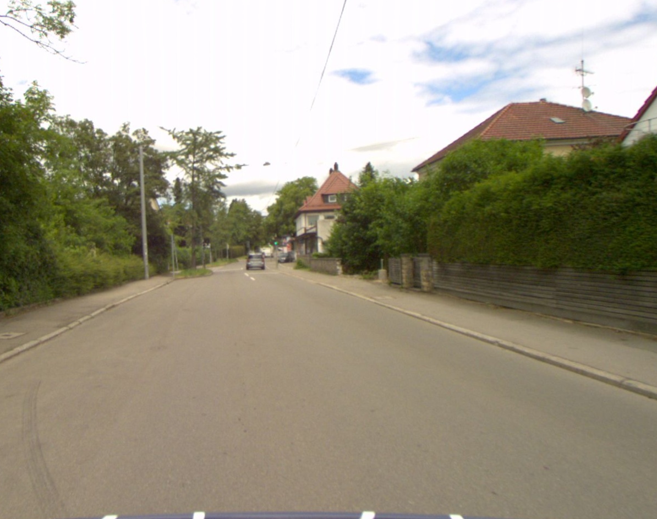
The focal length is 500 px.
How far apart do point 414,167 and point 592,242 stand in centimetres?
3133

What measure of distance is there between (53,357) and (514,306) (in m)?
10.0

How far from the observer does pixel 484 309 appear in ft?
44.6

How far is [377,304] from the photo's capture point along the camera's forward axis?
15678mm

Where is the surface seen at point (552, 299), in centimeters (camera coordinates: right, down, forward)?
(412, 80, 1133)

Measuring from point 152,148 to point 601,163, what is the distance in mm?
35128

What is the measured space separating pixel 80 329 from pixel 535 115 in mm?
32016

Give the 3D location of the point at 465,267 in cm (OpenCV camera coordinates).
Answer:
(341, 23, 1497)

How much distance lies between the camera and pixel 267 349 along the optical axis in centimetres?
838

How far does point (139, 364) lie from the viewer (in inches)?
286

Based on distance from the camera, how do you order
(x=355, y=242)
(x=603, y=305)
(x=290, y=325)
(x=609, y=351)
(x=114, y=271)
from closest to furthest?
(x=609, y=351)
(x=603, y=305)
(x=290, y=325)
(x=114, y=271)
(x=355, y=242)

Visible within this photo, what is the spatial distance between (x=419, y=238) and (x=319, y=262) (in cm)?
1614

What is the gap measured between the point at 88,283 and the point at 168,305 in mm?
5118

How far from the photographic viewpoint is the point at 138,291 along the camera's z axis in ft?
71.7

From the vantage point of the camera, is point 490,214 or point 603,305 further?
point 490,214

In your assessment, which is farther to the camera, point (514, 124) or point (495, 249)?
point (514, 124)

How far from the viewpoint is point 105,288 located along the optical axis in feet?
70.2

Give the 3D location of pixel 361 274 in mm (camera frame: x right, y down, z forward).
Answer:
(1435, 832, 29434)

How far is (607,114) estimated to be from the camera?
3559 centimetres

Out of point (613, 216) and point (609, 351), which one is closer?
point (609, 351)

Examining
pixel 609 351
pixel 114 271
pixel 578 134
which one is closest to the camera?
pixel 609 351

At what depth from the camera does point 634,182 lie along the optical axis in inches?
372

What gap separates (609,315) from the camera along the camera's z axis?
988 centimetres
